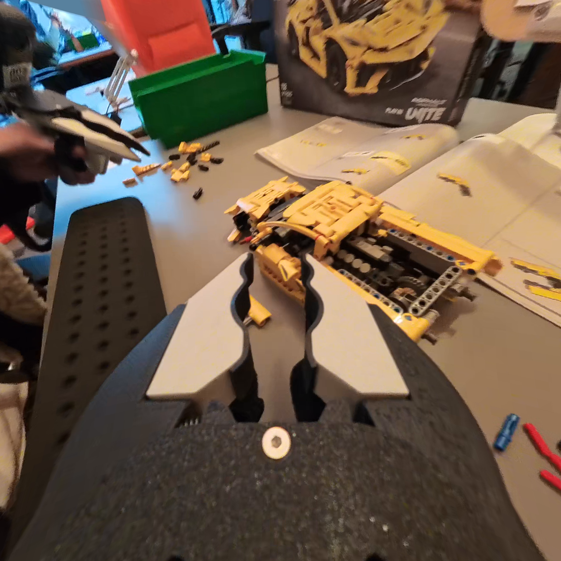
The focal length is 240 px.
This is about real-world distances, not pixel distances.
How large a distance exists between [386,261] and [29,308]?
14.45 inches

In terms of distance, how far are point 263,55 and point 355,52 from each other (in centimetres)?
21.5

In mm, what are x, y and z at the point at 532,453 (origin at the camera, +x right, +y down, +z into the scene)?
(145, 100, 135)

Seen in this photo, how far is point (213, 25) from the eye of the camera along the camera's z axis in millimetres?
1153

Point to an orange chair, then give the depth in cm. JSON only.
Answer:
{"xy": [161, 33], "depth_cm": 78.9}

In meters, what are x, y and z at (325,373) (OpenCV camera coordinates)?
(0.013, 0.027, 0.068)

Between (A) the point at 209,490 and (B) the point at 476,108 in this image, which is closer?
(A) the point at 209,490

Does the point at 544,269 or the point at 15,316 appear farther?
the point at 15,316

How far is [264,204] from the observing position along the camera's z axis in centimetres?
25.9

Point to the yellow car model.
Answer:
[349,242]

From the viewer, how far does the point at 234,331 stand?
82 millimetres

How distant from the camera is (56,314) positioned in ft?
0.744

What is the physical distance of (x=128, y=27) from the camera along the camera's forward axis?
74.9 centimetres

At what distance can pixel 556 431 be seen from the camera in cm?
14.0

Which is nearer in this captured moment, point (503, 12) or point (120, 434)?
point (120, 434)

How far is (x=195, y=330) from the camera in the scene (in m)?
0.082

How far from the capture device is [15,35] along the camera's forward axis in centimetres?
26.7

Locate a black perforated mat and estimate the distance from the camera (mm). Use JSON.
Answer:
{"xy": [100, 288], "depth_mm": 244}

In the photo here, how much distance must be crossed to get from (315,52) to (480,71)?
0.279 metres

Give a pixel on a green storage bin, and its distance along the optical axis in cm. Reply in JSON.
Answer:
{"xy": [200, 94], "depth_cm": 48.5}

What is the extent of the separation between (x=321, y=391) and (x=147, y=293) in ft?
0.742
